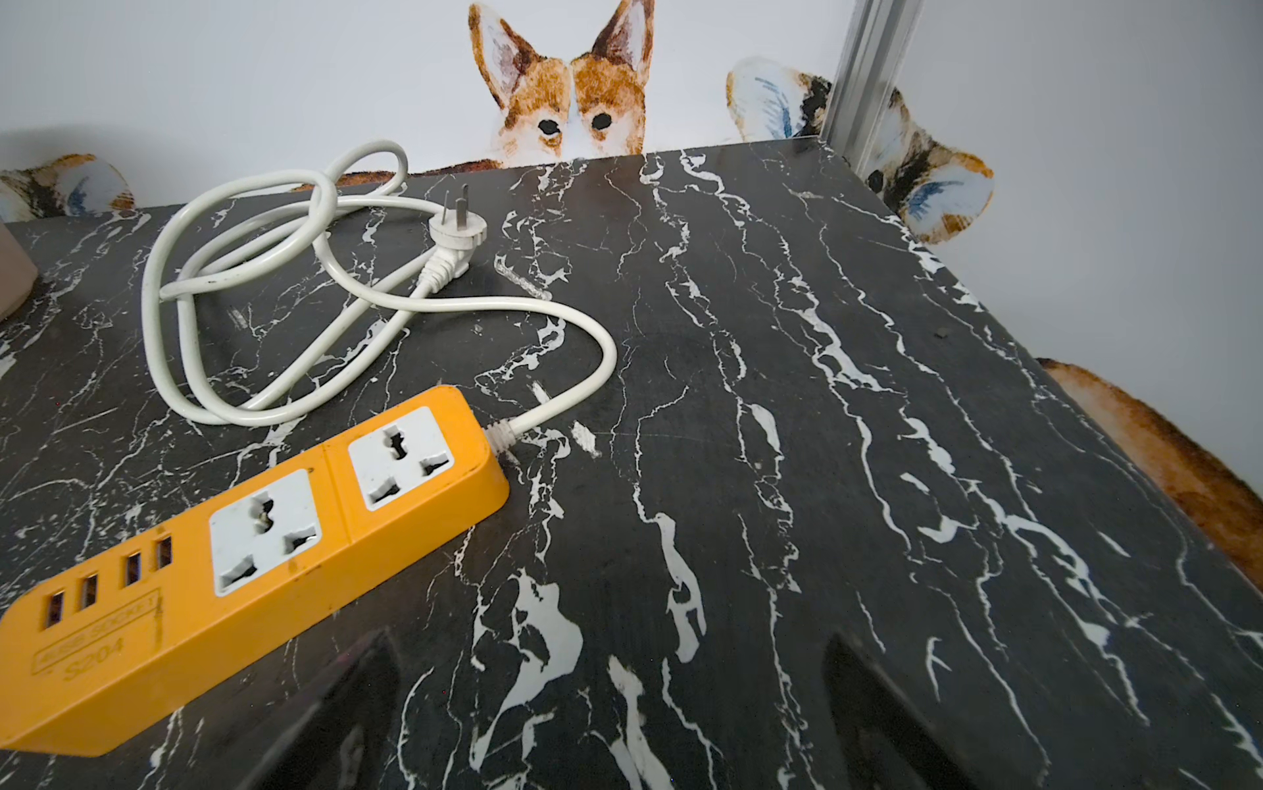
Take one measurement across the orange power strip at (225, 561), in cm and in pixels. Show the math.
Actual size: about 5.7 cm
Edge pixels: (193, 507), (276, 647)
Size in the image = sqrt((276 - 193)^2 + (647 - 507)^2) = 163 px
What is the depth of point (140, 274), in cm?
30.9
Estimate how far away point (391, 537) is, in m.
0.161
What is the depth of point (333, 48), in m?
0.346
